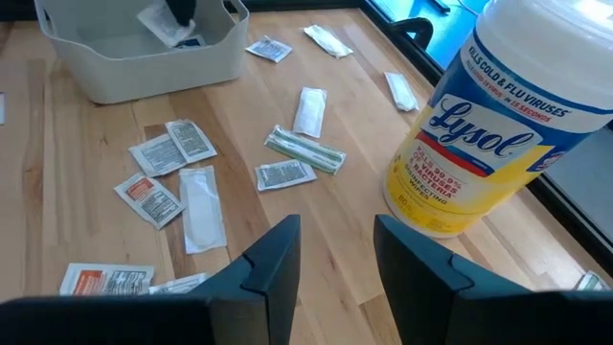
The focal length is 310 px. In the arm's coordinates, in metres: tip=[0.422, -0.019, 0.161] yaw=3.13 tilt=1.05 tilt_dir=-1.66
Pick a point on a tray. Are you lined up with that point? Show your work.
Tray: at (116, 71)
Going straight down, the gripper lands at: (296, 333)
Error right in the image: about -0.195 m
Error up in the image: about 0.217 m
Image right, in the arm's axes = (cos(yaw), sin(yaw)) = (cos(3.13), sin(3.13)) = (-1.000, 0.012)
Image up, in the arm's axes = (-sin(yaw), cos(yaw)) = (-0.012, -1.000)
Move = error right * image right + error up * image up = -0.195 * (-1.000, 0.012) + 0.217 * (-0.012, -1.000) = (0.192, -0.219) m
Target = tip + move = (0.422, -0.019) + (0.192, -0.219) = (0.614, -0.238) m
Length of the move = sqrt(0.192^2 + (-0.219)^2) = 0.291 m
Lined up (within 0.02 m)? 0.291 >= 0.02, so no
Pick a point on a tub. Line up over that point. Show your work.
Tub: at (158, 75)
Going straight down, the gripper lands at: (296, 333)
Error right in the image: about -0.163 m
Error up in the image: about 0.236 m
Image right, in the arm's axes = (cos(yaw), sin(yaw)) = (cos(3.13), sin(3.13)) = (-1.000, 0.012)
Image up, in the arm's axes = (-sin(yaw), cos(yaw)) = (-0.012, -1.000)
Move = error right * image right + error up * image up = -0.163 * (-1.000, 0.012) + 0.236 * (-0.012, -1.000) = (0.160, -0.238) m
Target = tip + move = (0.422, -0.019) + (0.160, -0.238) = (0.582, -0.257) m
Length of the move = sqrt(0.160^2 + (-0.238)^2) = 0.287 m
Lined up before the move (within 0.02 m)? 0.287 >= 0.02, so no
